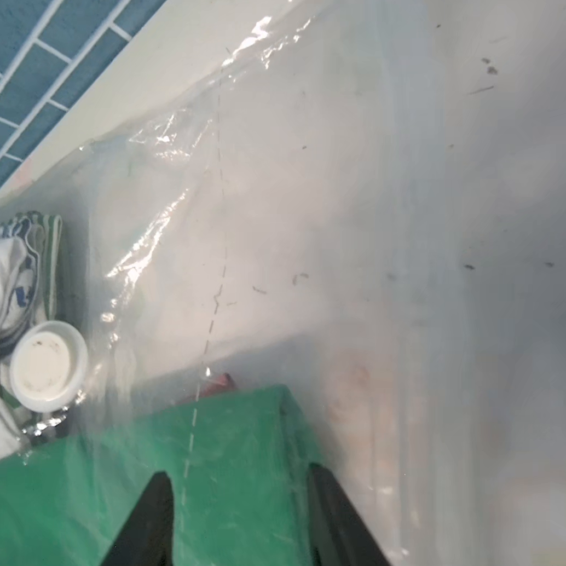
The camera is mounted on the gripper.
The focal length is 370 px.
the green garment at column 35, row 518 left-right offset from the gripper axis: Left: 12.6 cm
end effector approach offset of the green garment at column 35, row 518: 7.7 cm
